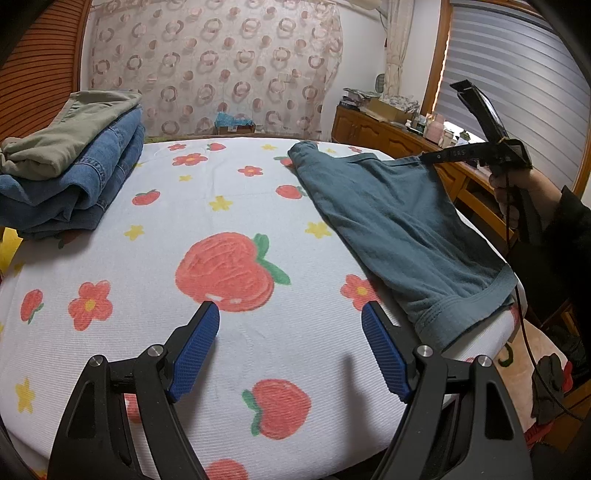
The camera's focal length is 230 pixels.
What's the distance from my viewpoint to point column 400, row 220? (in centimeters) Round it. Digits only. 23
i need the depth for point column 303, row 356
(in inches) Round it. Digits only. 5
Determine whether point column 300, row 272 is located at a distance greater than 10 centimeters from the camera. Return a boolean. true
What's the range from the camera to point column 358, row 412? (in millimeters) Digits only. 99
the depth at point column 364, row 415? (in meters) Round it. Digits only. 0.10
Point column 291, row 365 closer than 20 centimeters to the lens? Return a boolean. true
